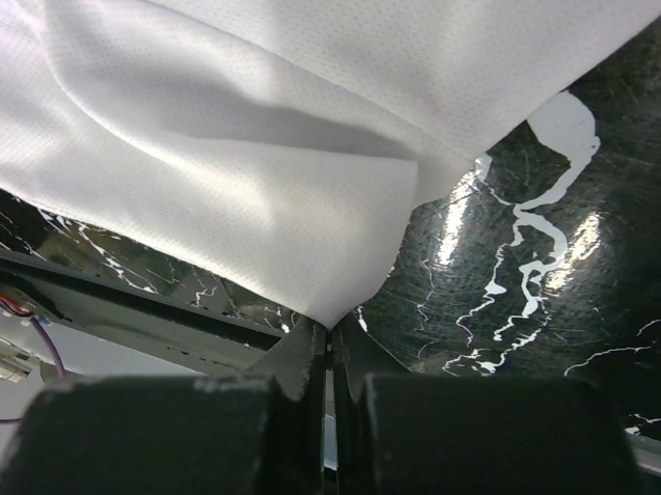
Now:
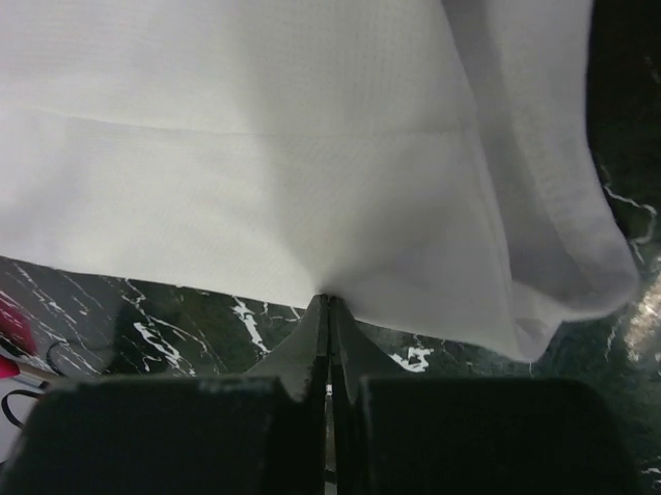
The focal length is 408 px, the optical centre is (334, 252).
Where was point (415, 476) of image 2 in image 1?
on the gripper
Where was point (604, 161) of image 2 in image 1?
moved
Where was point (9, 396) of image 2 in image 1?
out of view
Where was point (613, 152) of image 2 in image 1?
moved
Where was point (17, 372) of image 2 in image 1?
out of view
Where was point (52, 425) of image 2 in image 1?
on the gripper
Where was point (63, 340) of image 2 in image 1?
out of view
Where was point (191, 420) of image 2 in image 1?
on the gripper
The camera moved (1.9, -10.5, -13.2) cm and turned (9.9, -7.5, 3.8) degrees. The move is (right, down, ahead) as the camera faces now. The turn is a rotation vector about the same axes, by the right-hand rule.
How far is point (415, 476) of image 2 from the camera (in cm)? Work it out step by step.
Same point in image 1: it moves with the camera, so can't triangulate
Depth by eye ~ 2.9 cm
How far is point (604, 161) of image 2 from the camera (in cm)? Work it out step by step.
Same point in image 1: it moved, so can't triangulate
Depth by eye ~ 8.7 cm
